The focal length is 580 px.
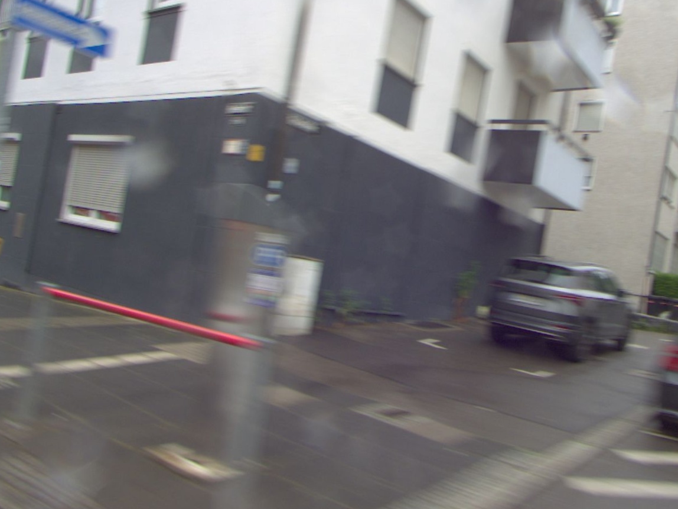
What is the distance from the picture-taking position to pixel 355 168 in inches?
372

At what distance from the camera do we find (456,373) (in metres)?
7.56

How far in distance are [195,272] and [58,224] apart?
437 cm

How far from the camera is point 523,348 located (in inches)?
402

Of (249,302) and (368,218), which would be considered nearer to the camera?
(249,302)

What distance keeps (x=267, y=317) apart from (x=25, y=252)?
10.2m

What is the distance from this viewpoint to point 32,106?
12960mm

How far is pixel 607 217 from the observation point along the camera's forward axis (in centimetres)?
2498

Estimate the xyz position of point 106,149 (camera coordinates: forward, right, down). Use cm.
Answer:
(1072, -396, -172)

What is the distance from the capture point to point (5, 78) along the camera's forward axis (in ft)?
17.7

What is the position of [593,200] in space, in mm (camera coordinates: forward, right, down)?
(25494, 11626, -2372)

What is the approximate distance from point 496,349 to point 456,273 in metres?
2.62

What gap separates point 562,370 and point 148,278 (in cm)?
647

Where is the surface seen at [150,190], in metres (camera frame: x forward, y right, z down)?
(9.49, -2.86, -0.95)

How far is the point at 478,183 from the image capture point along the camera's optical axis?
12.4 meters

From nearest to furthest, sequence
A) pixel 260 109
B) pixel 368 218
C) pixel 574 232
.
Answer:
pixel 260 109, pixel 368 218, pixel 574 232

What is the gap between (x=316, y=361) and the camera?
24.4 feet

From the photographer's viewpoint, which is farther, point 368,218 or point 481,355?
point 368,218

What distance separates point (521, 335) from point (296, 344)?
148 inches

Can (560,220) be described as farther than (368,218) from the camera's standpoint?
Yes

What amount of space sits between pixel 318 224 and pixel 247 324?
17.5 ft

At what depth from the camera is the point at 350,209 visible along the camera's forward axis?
9.53 meters

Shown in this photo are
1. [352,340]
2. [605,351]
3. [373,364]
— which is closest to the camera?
[373,364]
